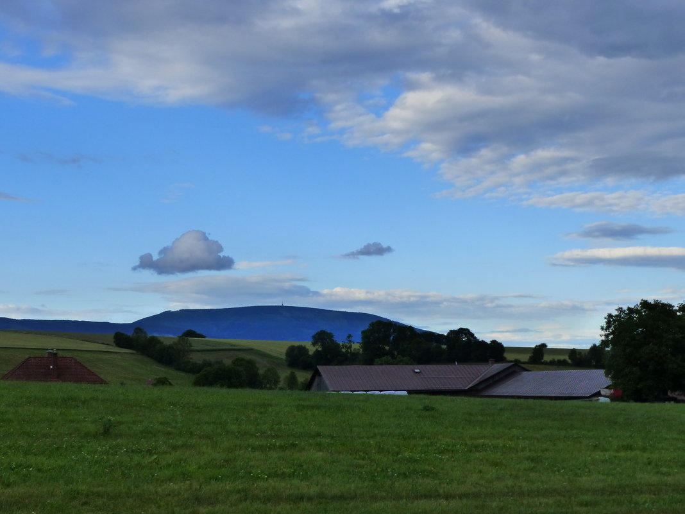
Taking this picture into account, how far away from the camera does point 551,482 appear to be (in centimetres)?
1989

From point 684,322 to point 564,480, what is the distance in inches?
2565

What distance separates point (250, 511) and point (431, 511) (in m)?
4.07

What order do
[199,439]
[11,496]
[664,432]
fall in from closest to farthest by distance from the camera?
[11,496]
[199,439]
[664,432]

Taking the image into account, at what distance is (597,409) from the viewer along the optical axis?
4047cm

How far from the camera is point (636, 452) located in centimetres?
2542

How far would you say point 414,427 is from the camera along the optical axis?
29.6 metres

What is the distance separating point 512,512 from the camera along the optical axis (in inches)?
644

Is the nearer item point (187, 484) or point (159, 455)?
point (187, 484)

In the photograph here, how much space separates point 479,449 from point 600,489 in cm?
627

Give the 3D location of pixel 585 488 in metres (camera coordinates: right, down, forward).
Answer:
(6.46, 6.15, 19.20)

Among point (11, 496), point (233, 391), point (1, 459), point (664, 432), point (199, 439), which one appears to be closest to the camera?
point (11, 496)

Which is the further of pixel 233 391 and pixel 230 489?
pixel 233 391

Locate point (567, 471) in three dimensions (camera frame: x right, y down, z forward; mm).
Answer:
(6715, 6399, 21609)

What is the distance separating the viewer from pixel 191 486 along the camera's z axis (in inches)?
712

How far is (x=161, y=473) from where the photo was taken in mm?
19344

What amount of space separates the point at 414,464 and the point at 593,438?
33.9 feet

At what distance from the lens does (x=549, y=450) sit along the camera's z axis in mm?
25297

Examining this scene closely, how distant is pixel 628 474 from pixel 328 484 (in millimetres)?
9135

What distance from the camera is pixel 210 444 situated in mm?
23547

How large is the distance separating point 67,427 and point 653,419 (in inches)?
1094

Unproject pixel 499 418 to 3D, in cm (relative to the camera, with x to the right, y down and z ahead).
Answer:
(735, 754, 3375)

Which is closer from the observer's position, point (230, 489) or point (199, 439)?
point (230, 489)
